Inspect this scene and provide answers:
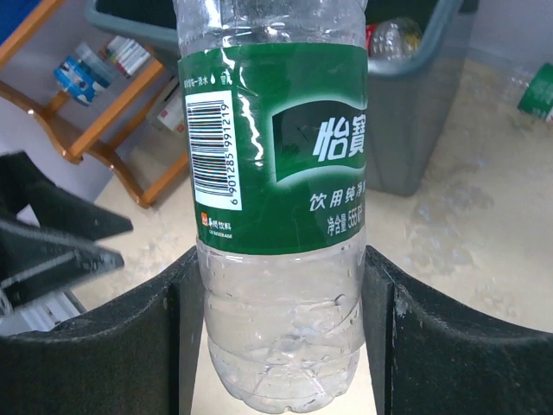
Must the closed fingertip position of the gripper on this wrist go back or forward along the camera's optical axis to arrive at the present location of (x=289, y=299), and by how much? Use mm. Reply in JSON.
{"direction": "back", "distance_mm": 37}

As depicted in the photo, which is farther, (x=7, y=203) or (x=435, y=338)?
(x=7, y=203)

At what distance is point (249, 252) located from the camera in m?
0.110

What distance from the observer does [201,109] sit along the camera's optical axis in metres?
0.104

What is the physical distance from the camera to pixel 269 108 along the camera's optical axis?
9.9cm

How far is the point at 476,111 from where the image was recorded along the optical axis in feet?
1.736

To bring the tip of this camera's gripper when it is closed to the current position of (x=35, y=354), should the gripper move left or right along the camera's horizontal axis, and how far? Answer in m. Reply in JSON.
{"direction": "left", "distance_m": 0.033}

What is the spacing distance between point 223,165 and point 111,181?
0.722 m

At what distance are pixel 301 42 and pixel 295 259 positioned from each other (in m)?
0.059

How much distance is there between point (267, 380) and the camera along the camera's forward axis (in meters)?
0.119

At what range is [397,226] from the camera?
0.523 metres

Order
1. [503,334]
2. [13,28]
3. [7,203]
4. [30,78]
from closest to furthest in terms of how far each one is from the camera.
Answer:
[503,334] < [7,203] < [13,28] < [30,78]

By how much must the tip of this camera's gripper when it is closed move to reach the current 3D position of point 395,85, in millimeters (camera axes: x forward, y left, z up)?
(85, -72, 95)

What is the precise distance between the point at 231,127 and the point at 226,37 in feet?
0.075

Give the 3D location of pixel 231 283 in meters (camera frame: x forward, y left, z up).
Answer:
(0.115, 0.014, -0.023)

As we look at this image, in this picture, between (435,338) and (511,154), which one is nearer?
(435,338)

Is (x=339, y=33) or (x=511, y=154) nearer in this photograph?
(x=339, y=33)

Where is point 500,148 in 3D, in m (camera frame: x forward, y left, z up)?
(0.502, -0.309, 0.082)

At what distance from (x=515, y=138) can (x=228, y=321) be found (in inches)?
20.80

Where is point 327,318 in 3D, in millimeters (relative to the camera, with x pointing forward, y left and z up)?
(116, -16, -35)

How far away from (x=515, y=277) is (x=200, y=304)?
0.464 m

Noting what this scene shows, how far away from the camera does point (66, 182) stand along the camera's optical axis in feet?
2.375

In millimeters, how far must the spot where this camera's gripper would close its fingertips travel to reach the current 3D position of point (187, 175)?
569

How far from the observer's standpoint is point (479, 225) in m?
0.484

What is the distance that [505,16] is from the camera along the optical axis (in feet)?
1.538

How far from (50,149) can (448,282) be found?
26.94 inches

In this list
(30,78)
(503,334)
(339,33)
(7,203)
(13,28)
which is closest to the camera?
(503,334)
